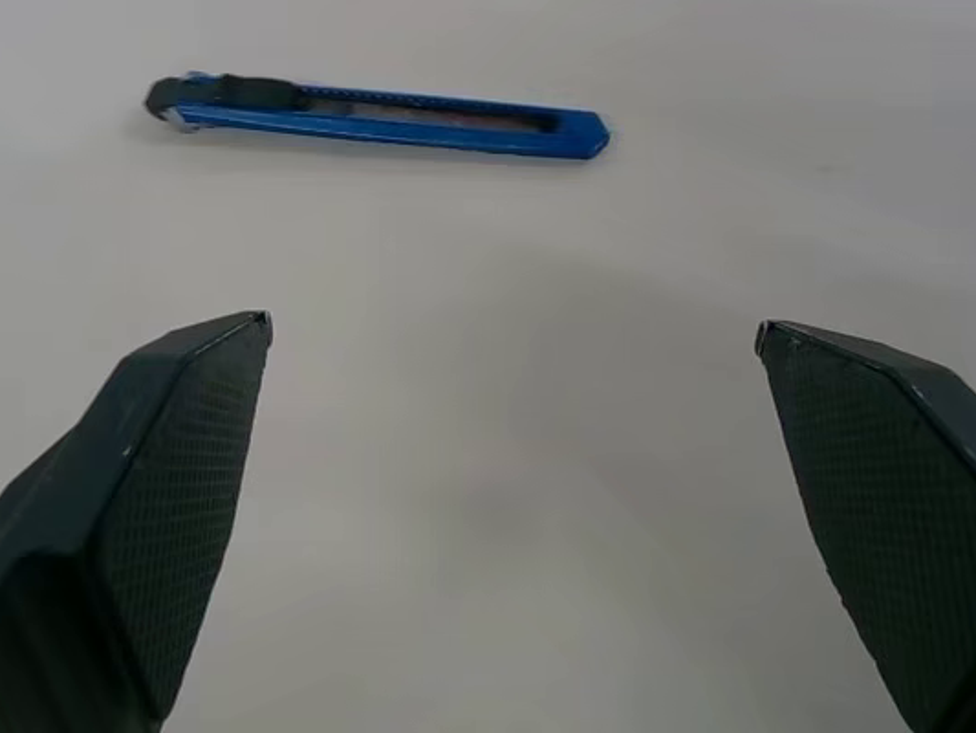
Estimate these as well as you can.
Prompt: how long is the blue cutter actually, not in the image
Response: 121 mm.

Prompt: Estimate the distance between the camera and the blue cutter.
Response: It's about 187 mm away.

